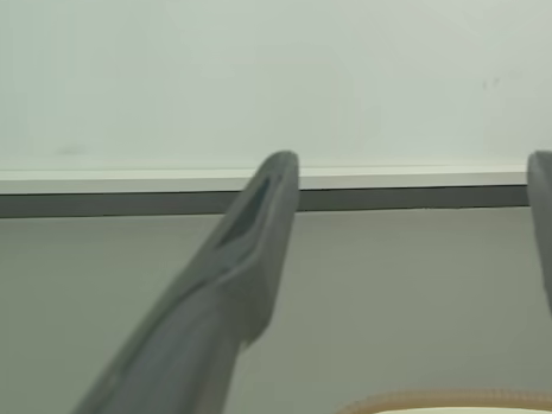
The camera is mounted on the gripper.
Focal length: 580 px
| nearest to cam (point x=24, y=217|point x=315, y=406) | point x=315, y=406 |
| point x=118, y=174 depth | 734 mm |
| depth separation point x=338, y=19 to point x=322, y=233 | 154 mm |
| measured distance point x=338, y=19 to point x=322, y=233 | 277 mm |
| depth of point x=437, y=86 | 637 mm |
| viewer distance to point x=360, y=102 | 658 mm |
